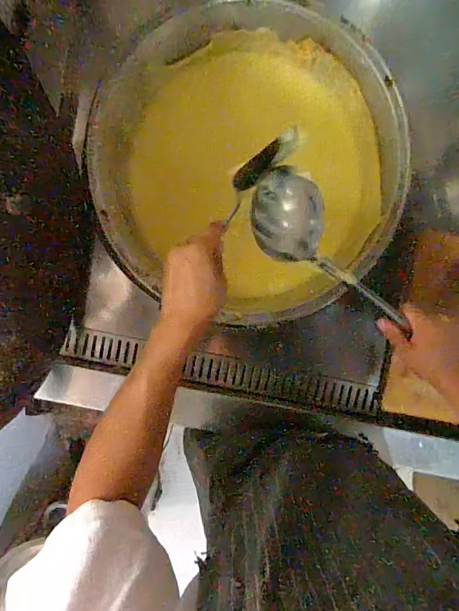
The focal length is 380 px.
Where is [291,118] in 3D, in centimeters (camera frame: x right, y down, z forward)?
(11.3, -34.3, 74.3)

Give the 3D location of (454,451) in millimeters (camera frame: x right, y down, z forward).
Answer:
(365, 238, 607)

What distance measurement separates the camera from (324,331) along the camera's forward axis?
690 mm

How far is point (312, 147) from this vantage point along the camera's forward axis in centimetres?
75.5

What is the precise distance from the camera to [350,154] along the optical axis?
2.408 ft

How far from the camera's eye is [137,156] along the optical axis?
72.0 cm

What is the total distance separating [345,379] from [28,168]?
0.605 m

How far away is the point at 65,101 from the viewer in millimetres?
593

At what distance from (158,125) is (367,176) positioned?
1.288 feet

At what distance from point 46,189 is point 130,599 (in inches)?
21.31

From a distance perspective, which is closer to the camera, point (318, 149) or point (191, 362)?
point (191, 362)

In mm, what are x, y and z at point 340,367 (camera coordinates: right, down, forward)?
(200, 114, 685)

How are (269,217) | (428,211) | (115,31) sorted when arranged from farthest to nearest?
(428,211), (115,31), (269,217)

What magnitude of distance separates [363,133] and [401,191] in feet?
0.494

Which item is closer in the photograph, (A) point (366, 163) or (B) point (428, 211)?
(A) point (366, 163)

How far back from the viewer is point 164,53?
2.196 feet

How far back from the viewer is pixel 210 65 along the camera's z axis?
0.704 m

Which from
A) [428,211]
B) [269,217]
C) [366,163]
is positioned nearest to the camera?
[269,217]

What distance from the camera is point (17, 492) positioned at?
2.991 feet

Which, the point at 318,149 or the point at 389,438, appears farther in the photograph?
the point at 318,149

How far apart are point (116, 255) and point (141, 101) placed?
27.5cm

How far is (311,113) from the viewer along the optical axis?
73.0cm

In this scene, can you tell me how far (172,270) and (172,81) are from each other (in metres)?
0.461
